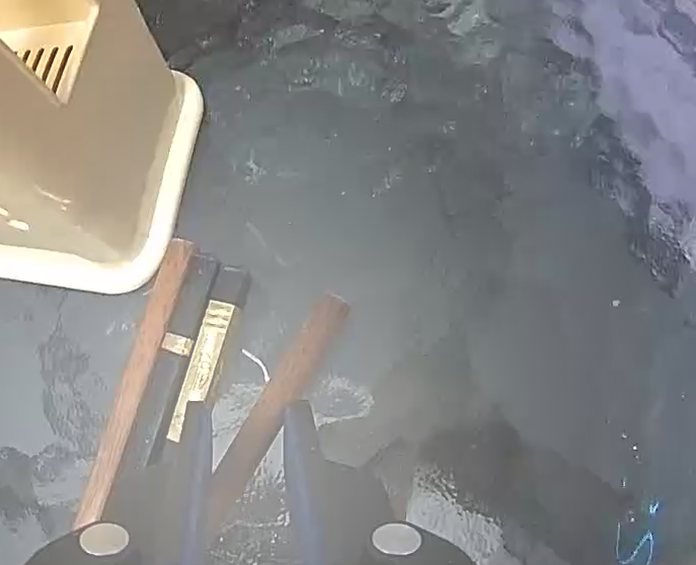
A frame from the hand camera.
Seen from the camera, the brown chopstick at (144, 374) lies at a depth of 13 cm.
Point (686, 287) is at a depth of 12 cm.
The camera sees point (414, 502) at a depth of 12 cm.
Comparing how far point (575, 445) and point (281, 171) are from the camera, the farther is point (281, 171).
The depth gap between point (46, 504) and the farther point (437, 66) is 2 cm.
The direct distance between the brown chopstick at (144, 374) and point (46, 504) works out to 4 cm.
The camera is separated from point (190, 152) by 15 cm.
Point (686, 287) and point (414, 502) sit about 7 cm from each other.
